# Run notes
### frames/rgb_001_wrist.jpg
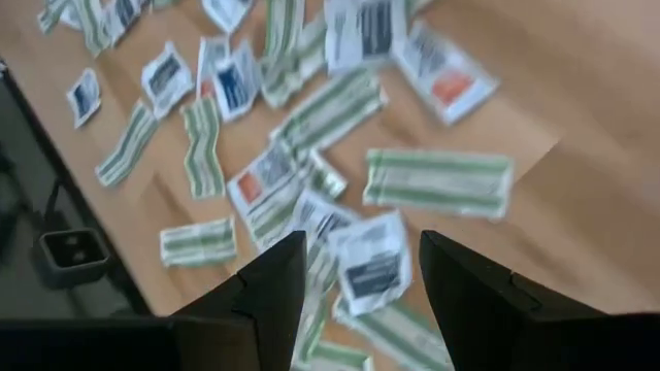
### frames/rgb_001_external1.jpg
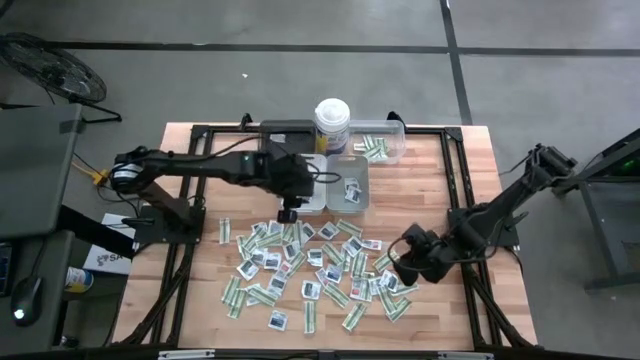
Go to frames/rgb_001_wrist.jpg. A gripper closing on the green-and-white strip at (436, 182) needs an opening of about four centimetres.
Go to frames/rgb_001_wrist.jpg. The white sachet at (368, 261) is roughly five centimetres across.
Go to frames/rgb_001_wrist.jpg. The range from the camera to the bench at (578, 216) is seventeen centimetres.
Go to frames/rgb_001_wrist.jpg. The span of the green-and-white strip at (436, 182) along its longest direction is eight centimetres.
